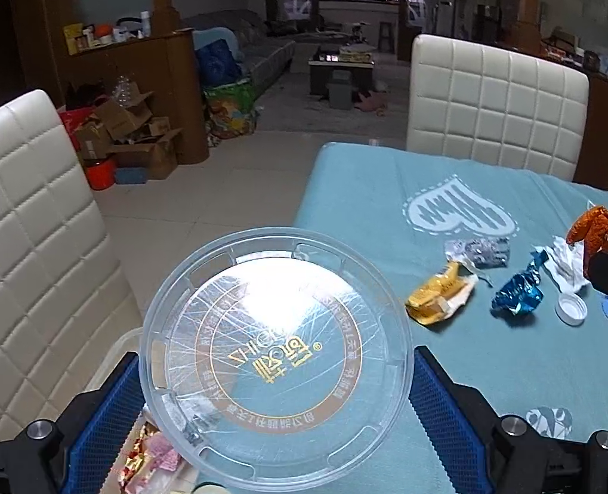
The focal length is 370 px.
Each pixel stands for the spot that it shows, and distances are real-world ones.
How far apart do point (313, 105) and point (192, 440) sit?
331.1 centimetres

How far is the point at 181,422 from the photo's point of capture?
0.101 metres

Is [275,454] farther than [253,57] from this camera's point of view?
No

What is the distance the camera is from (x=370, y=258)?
1.290 feet

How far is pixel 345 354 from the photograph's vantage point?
4.64 inches

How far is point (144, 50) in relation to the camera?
1799mm

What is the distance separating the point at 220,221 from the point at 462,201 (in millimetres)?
1425

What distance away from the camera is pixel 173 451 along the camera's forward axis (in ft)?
1.500

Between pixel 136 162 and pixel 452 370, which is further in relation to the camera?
pixel 136 162

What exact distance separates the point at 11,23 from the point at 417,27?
5.296 metres

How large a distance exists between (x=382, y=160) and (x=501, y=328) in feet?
1.150

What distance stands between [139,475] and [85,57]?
240.7cm

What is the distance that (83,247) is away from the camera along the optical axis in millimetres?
475

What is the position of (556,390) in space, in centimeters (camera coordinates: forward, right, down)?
(25.4, 23.0, 12.6)

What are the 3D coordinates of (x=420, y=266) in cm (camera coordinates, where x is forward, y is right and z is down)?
(38.2, 12.6, 2.1)

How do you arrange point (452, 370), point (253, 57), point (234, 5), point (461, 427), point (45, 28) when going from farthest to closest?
1. point (234, 5)
2. point (253, 57)
3. point (45, 28)
4. point (452, 370)
5. point (461, 427)

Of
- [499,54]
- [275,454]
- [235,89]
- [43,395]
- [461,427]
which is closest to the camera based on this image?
[461,427]

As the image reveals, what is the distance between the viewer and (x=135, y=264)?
1525 mm

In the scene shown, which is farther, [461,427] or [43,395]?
[43,395]

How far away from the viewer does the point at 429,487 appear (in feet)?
0.673

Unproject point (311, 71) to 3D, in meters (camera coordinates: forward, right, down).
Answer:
(3.092, 0.092, -1.602)

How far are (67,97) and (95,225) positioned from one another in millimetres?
2012

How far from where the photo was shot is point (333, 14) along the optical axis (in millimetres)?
4978
